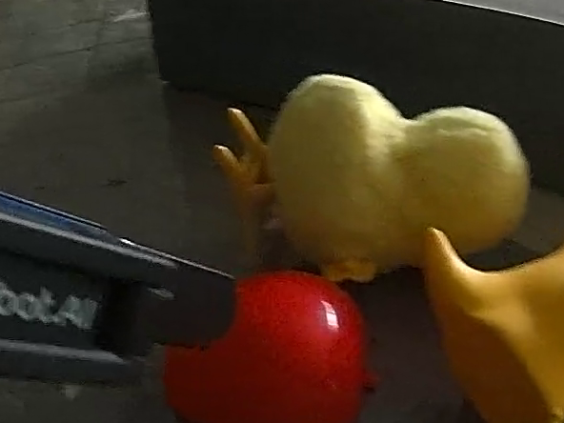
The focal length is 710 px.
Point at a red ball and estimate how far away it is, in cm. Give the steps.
Pixel: (285, 383)
Endpoints: (165, 361), (365, 361)
Apparent size = 365 - 165 = 200 px
Physical size ≈ 5.5 cm
Distance from the camera = focal length * physical size / apparent size = 710 * 5.5 / 200 = 19.5 cm
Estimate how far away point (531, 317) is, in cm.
16.0
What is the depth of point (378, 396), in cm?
19.8
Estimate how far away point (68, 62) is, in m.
0.397
